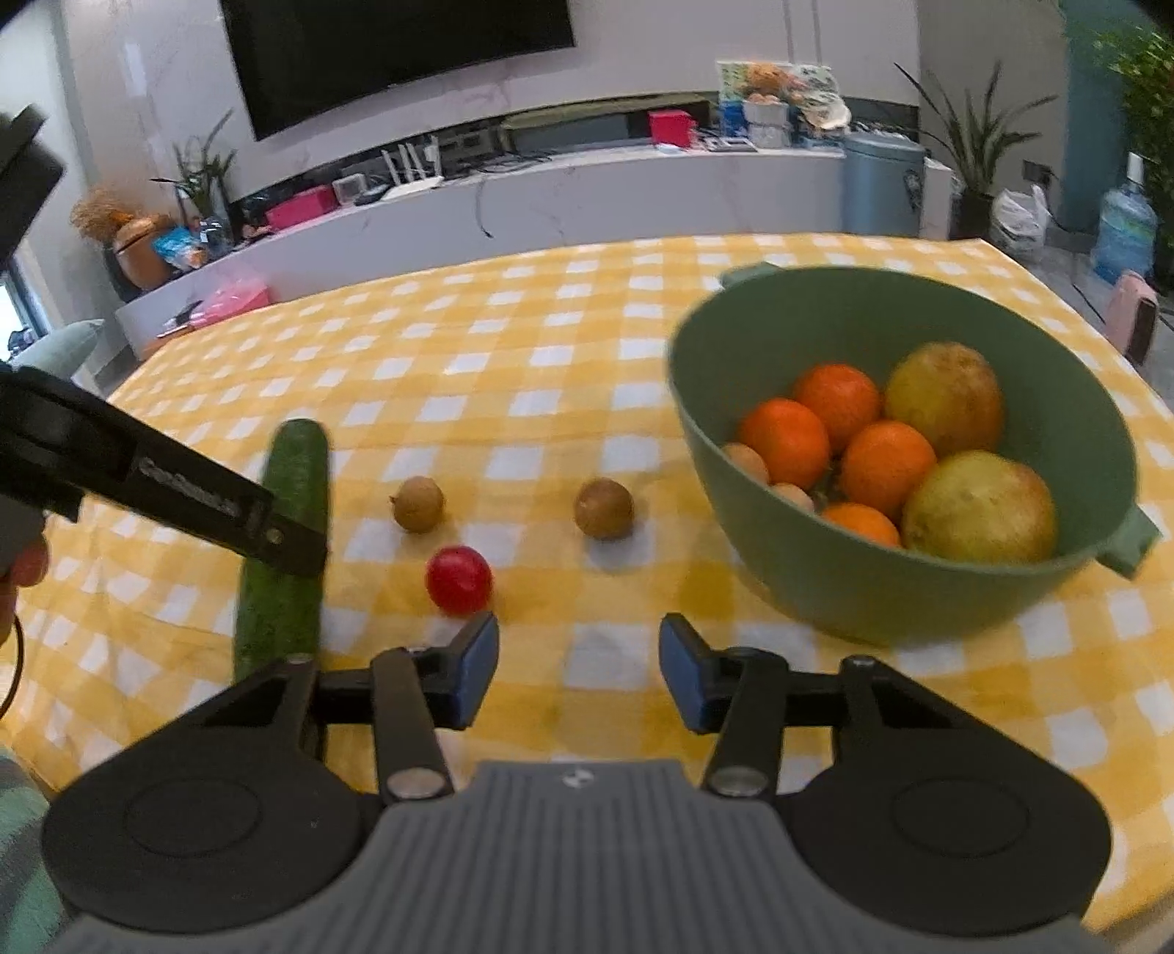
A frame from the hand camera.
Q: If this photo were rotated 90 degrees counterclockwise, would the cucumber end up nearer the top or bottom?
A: Bottom.
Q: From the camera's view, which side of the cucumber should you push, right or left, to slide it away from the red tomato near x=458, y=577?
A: Right.
